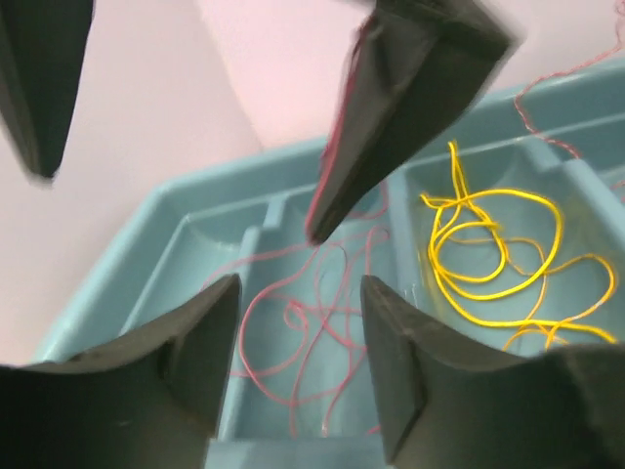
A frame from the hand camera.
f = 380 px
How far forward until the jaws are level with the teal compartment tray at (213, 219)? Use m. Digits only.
0.200
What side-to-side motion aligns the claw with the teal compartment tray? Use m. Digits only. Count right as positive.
-0.105
